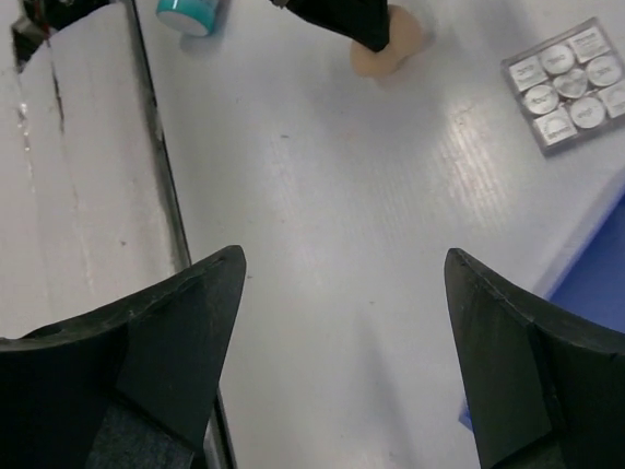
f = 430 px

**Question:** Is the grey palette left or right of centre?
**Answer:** right

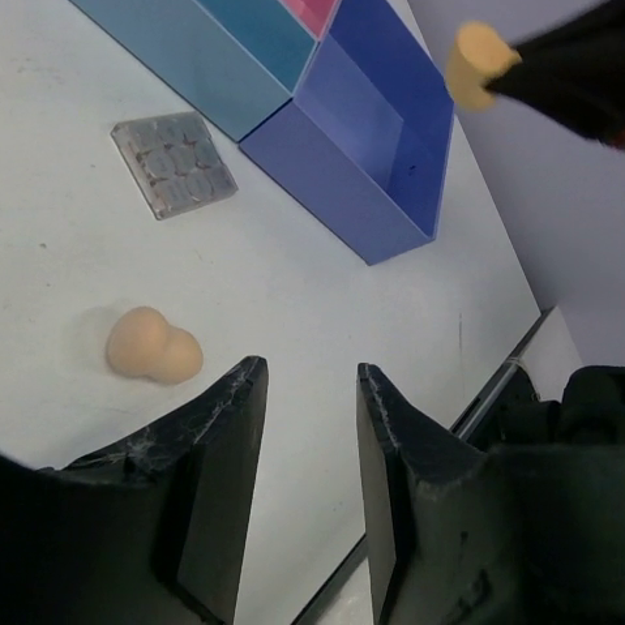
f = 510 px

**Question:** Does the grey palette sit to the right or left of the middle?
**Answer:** left

